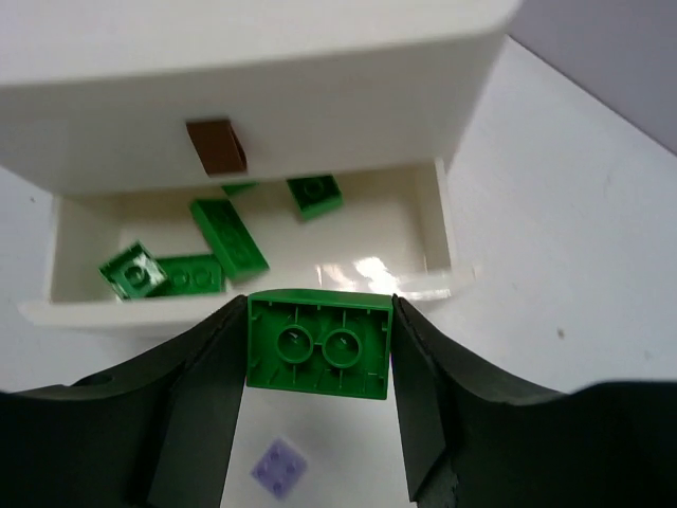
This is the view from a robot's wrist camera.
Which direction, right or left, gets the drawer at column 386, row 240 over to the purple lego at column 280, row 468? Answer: left
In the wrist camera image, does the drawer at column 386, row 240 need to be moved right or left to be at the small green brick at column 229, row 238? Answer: left
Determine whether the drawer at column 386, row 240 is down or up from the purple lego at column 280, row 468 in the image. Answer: up
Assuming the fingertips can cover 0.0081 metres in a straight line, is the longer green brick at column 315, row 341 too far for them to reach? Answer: Yes
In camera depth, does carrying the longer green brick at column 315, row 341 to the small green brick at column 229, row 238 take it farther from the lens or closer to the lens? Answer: farther
